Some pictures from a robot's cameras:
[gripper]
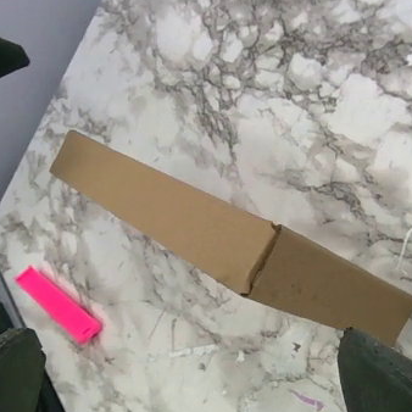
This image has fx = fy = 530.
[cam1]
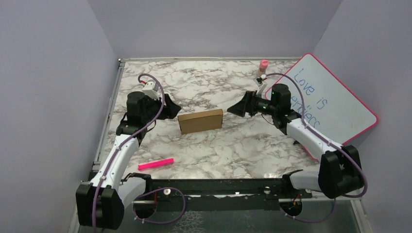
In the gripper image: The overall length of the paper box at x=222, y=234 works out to 233 mm.
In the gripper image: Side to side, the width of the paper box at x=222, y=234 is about 30 mm.
